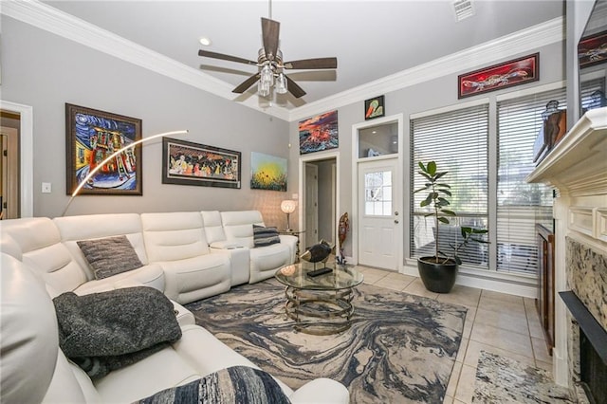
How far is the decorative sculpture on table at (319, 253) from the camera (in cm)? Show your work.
Endpoints: (300, 254), (332, 254)
Real size ≈ 32.0 cm
Apparent size = 332 - 300 = 32 px
Focal length ≈ 240 px
Distance = focal length * real size / apparent size = 240 * 32.0 / 32 = 240.0 cm
